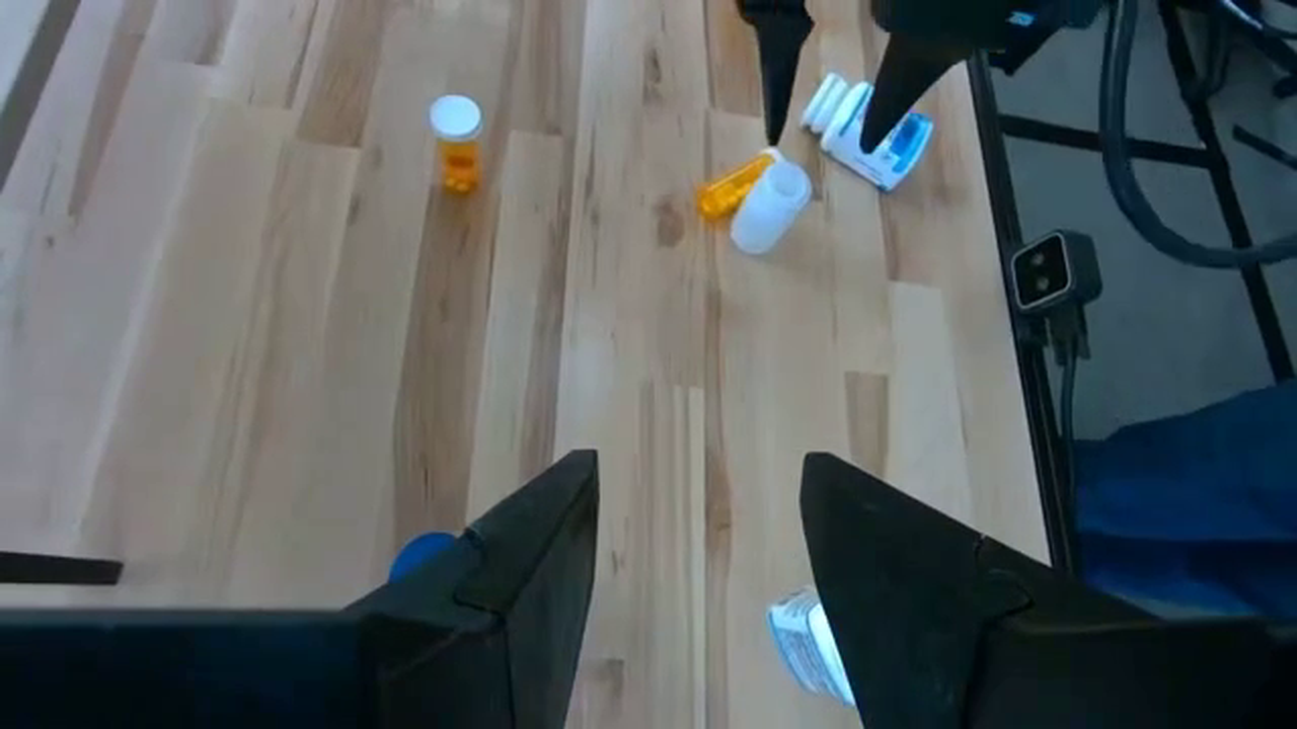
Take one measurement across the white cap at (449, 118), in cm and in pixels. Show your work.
True size ≈ 2.7 cm
Endpoints: (430, 118), (481, 118)
Apparent size = 481 - 430 = 51 px
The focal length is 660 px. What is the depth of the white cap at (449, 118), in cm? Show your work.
Distance from the camera = focal length * true size / apparent size = 660 * 2.7 / 51 = 34.9 cm
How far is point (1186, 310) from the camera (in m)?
1.617
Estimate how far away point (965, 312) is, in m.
0.460
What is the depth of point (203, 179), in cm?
37.8
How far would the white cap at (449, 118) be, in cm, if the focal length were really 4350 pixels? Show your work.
Distance from the camera = focal length * true size / apparent size = 4350 * 2.7 / 51 = 230.3 cm
